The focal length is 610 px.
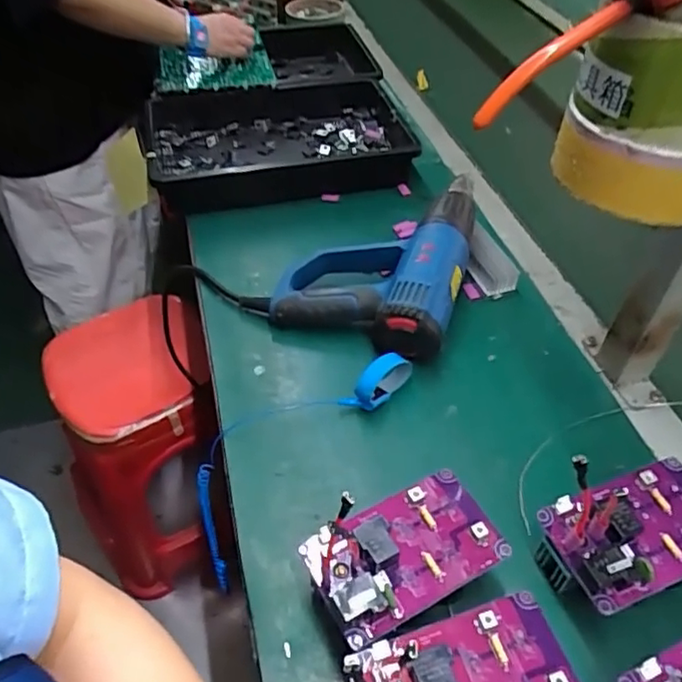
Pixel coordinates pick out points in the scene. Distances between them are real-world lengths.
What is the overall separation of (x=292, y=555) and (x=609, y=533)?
0.244 meters

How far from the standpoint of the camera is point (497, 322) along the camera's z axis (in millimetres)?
687

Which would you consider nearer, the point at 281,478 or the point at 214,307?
the point at 281,478

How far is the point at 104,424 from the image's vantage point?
3.021ft

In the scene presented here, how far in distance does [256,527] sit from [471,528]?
0.180 meters

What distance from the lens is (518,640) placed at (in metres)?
0.409

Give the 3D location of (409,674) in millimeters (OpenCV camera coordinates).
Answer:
(43, 210, 382)

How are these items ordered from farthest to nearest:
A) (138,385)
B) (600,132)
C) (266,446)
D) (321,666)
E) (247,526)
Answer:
(138,385) > (266,446) > (247,526) > (321,666) > (600,132)

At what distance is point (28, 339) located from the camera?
1629mm

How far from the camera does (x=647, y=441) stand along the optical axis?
0.599m

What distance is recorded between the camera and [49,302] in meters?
1.129

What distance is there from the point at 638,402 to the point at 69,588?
21.21 inches

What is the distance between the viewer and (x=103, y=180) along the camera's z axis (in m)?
1.012

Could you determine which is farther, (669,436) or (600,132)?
(669,436)

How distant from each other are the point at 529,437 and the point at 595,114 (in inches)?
12.02

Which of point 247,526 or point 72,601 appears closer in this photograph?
point 72,601

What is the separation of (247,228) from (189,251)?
8.3 cm

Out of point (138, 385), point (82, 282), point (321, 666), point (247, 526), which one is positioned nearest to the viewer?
point (321, 666)

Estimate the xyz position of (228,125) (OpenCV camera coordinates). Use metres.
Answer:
(-0.166, -0.318, 0.896)

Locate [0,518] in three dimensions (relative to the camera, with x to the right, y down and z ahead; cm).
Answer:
(-16.4, 8.6, 29.3)

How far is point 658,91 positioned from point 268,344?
1.419ft

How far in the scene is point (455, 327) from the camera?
686mm

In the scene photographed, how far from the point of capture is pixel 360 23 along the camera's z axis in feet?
3.801
